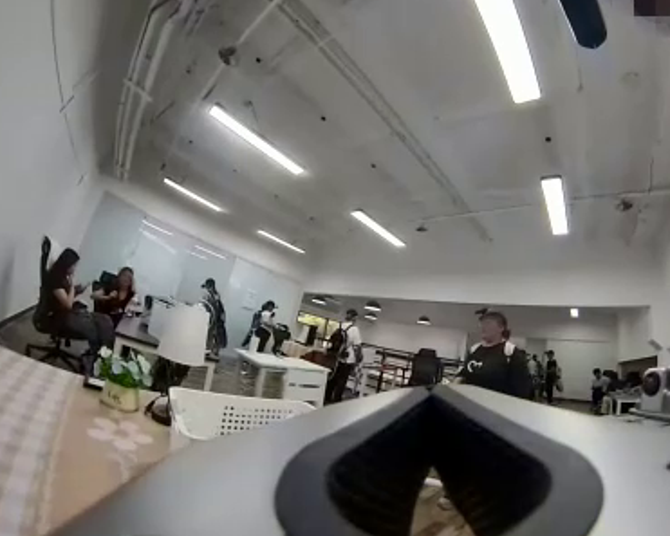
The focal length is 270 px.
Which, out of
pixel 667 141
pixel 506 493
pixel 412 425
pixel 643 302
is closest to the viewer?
pixel 506 493

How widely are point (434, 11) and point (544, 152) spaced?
1.642 meters

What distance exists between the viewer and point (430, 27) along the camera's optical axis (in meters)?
1.369

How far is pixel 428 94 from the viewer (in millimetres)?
1921

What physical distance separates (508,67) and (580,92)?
2.783 ft

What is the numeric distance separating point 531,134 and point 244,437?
8.920ft

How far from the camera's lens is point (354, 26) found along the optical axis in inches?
62.47

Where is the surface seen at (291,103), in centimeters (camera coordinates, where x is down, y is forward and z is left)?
(-164.4, 259.9, 52.1)

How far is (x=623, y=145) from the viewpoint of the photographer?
1355mm

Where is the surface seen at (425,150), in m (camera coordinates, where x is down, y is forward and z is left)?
(-1.235, 2.569, -0.887)

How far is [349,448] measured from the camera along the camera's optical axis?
6.7 centimetres

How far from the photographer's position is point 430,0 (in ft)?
3.905

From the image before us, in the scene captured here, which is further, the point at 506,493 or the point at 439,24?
the point at 439,24

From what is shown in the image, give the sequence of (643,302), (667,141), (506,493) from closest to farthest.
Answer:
(506,493), (667,141), (643,302)

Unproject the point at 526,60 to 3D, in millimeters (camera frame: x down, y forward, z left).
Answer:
(-1160, 990, -956)

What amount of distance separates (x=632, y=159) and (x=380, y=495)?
3159 mm

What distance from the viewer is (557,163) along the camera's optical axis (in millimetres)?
1949

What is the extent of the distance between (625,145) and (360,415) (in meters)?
2.974

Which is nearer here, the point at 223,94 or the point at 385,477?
the point at 385,477

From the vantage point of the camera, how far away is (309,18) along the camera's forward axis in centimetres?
165.1

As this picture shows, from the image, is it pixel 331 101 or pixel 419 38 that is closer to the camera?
pixel 419 38

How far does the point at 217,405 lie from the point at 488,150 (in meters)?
2.775

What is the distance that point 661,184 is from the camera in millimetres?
1382
